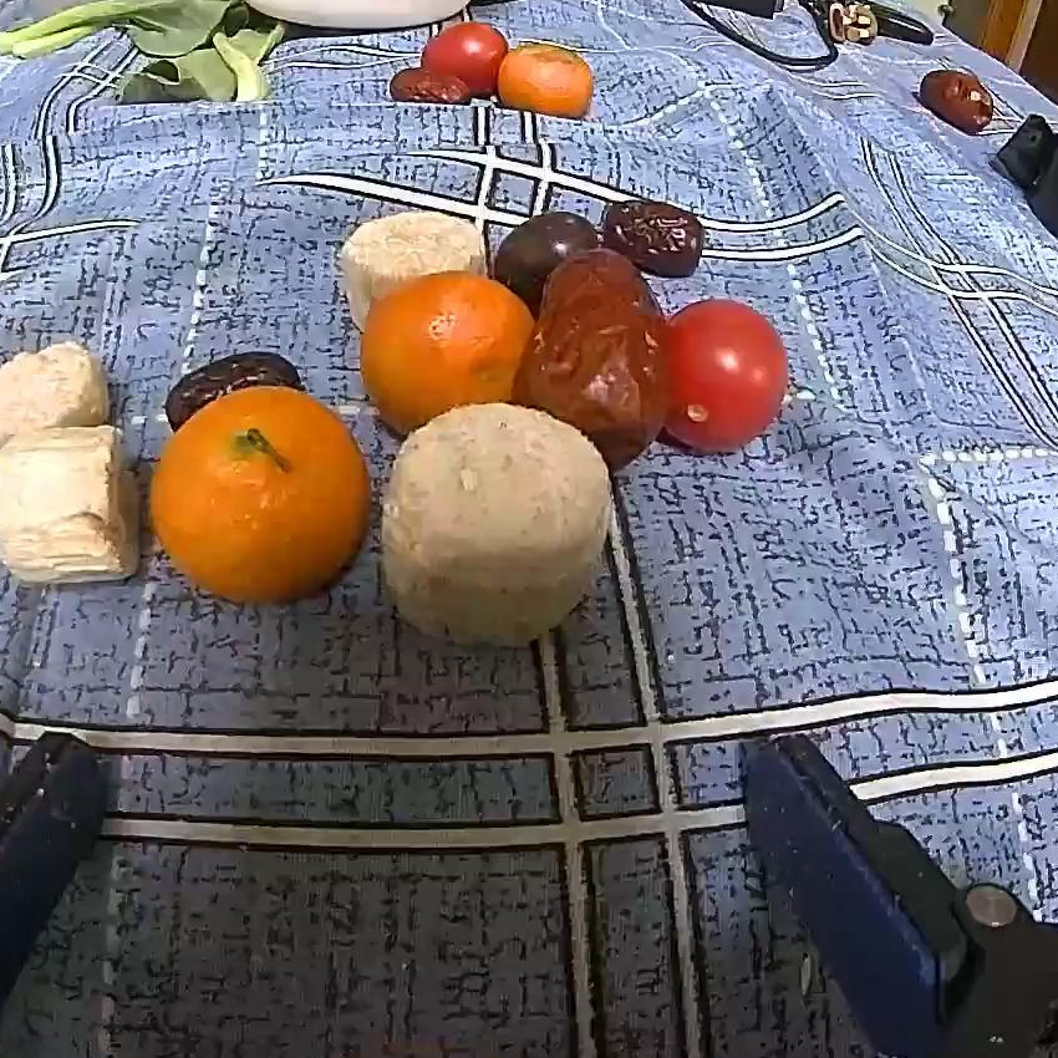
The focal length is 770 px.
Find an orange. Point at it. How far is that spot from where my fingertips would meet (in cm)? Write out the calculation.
Where the fingertips would meet: pixel (425, 716), depth ≈ 13.1 cm
Orange: pixel (259, 489), depth ≈ 11.0 cm
Forward = object depth - fingertip depth = 11.0 - 13.1 = -2.1 cm
Right of the fingertips ≈ -2.4 cm
Down from the fingertips ≈ -3.9 cm
Distance = √(forward² + right² + down²) = √((-2.1)² + (-2.4)² + (-3.9)²) = 5.0 cm
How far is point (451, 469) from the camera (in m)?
0.108
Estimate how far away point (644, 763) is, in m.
0.111
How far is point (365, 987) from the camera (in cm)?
9.2
